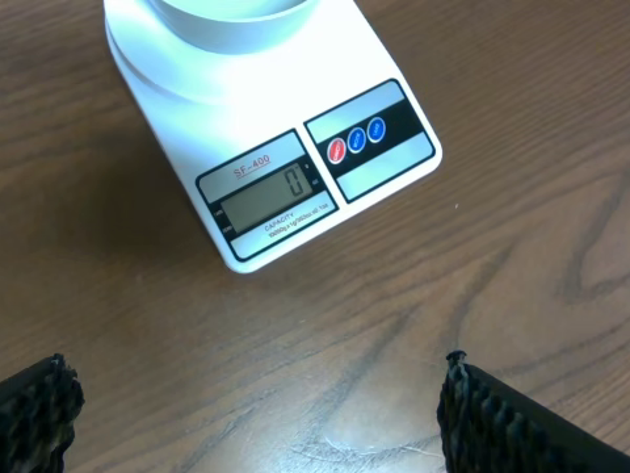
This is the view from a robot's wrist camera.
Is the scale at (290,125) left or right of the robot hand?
Right.
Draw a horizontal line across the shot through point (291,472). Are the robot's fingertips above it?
Yes.
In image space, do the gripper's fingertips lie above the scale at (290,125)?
No.
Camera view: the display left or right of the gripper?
Right.
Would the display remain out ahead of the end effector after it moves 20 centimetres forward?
No.
